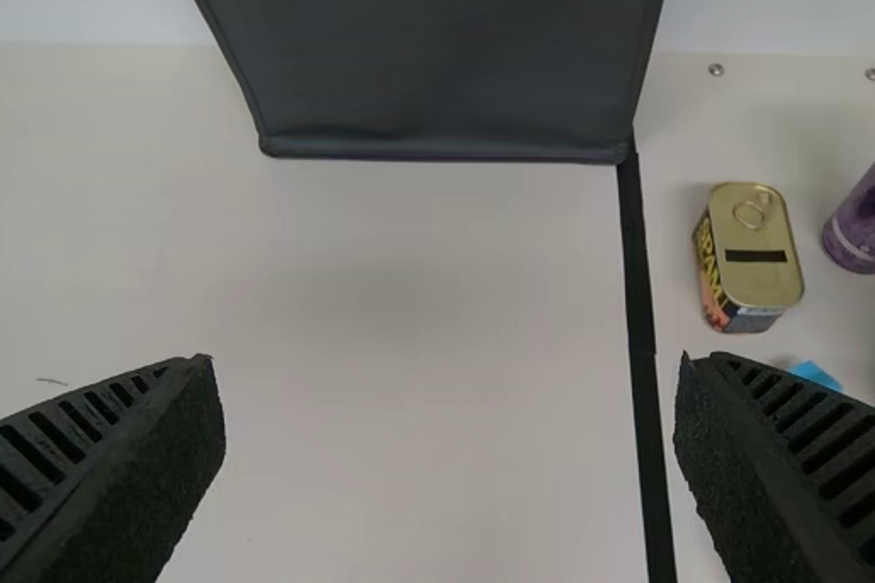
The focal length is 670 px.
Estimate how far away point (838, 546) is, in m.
0.07
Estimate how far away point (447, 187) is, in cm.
53.2
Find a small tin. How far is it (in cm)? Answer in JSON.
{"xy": [743, 238], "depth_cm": 46.2}
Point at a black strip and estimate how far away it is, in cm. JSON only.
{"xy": [637, 272], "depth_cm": 50.3}
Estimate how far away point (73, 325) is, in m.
0.48
